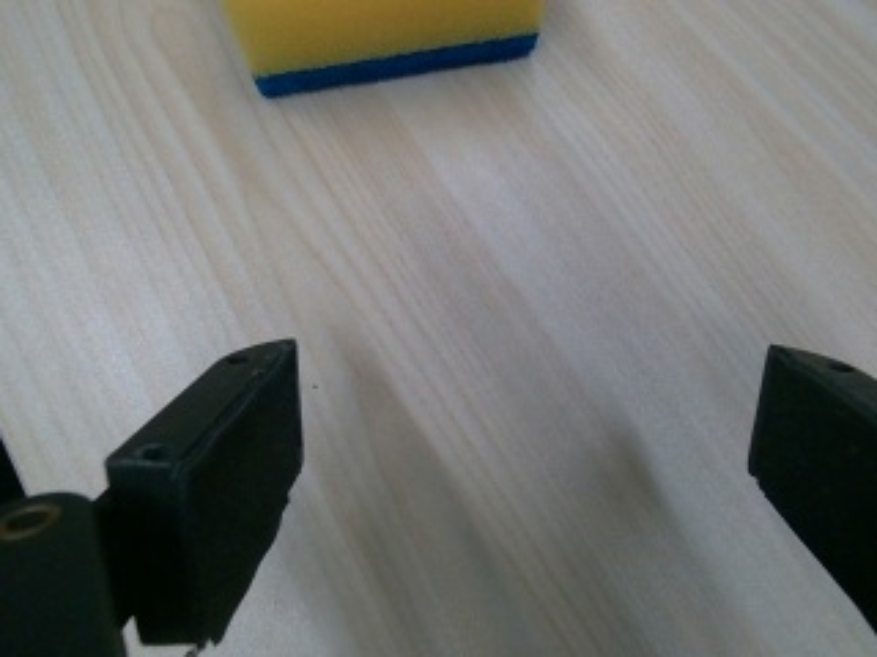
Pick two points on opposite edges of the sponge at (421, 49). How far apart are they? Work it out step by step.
Real span ≈ 6.7 cm
Endpoints: (245, 49), (530, 49)
Span in the image = 530 − 245 = 285 px
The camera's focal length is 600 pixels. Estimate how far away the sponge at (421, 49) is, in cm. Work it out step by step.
Depth = focal length × real span / span in the image = 600 × 6.7 / 285 = 14.1 cm
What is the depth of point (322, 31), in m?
0.128
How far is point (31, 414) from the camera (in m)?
0.123
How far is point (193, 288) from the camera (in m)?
0.132
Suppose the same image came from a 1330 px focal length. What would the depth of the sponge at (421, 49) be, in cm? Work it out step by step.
Depth = focal length × real span / span in the image = 1330 × 6.7 / 285 = 31.3 cm
